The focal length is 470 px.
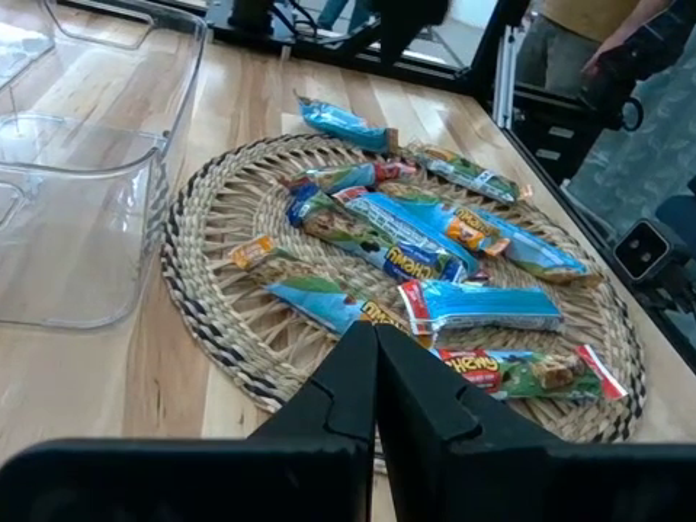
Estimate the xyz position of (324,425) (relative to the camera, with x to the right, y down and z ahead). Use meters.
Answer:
(-0.003, 0.021, 0.060)

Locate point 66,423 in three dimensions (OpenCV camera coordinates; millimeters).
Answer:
(-129, 74, 210)

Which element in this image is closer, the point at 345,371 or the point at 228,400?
the point at 345,371

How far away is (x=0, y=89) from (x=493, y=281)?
0.470 meters

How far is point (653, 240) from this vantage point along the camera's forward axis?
0.427 m

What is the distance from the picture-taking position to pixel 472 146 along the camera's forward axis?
595 mm

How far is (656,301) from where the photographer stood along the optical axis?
1.386ft

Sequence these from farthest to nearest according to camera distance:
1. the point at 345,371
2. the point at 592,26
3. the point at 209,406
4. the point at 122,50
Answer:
the point at 592,26 > the point at 122,50 > the point at 209,406 > the point at 345,371

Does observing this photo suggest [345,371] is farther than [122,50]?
No

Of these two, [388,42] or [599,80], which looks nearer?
[388,42]

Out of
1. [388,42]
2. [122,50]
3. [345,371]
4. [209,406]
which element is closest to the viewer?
[345,371]

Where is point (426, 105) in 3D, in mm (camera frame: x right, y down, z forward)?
(111, -222, 675)

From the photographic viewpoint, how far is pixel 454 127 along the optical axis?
0.632 meters

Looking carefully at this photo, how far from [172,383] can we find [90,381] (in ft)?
0.127

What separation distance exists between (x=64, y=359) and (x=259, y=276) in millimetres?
109

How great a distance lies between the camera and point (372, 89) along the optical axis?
0.670 meters

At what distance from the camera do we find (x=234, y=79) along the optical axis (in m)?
0.563

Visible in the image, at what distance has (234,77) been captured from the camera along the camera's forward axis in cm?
56.8

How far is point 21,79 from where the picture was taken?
45.3 centimetres

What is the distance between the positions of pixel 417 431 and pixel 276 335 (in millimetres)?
195

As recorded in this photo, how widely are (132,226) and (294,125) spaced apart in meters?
0.249

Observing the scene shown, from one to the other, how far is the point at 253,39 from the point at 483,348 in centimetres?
56.3

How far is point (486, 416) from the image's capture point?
0.064 metres
